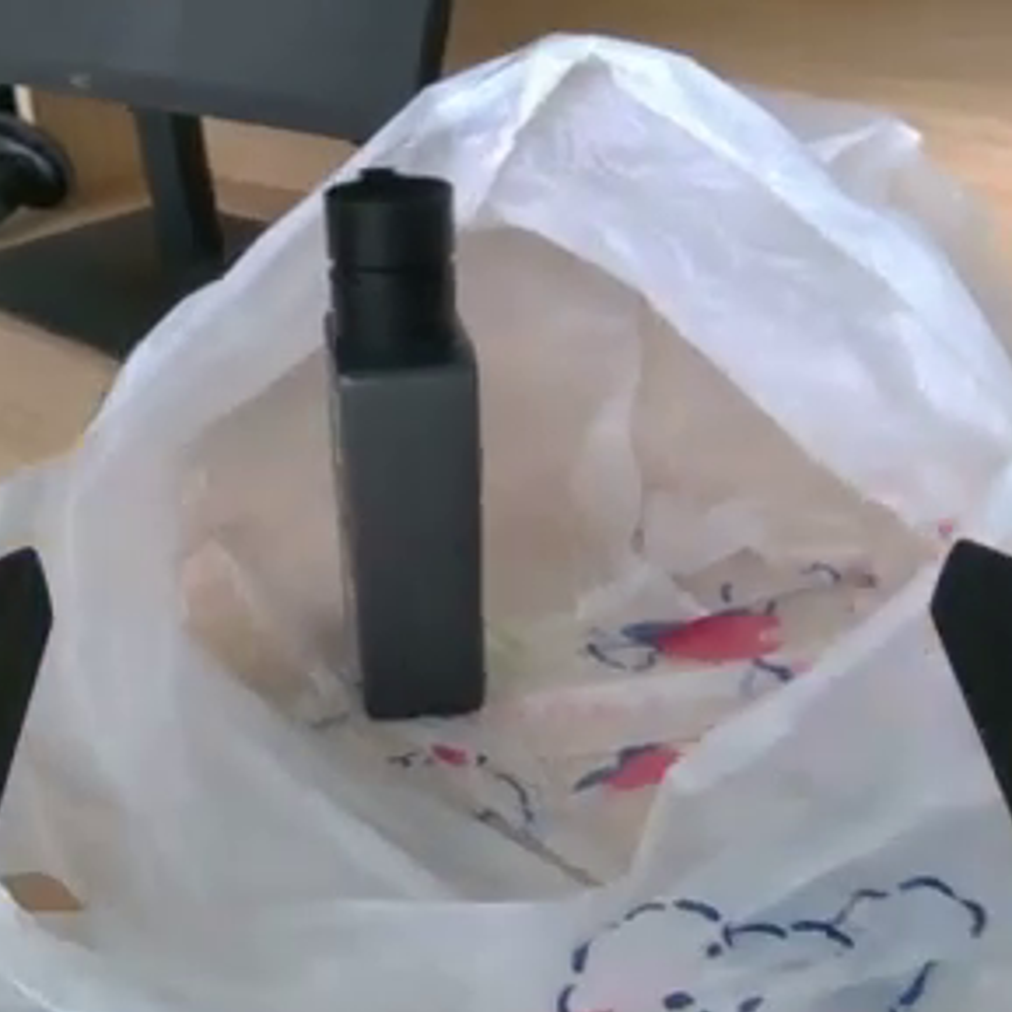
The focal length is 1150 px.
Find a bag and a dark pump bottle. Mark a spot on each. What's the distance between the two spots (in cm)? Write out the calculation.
Bag: at (674, 863), depth ≈ 22.0 cm
Dark pump bottle: at (407, 407), depth ≈ 26.9 cm
Difference in the image plane ≈ 11.0 cm
Depth difference = 26.9 − 22.0 = 4.9 cm
Total distance = √(difference in the image plane² + depth difference²) = √(11.0² + 4.9²) = 12.0 cm
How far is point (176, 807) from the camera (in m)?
0.253
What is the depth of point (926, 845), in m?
0.225
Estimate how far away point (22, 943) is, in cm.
19.6
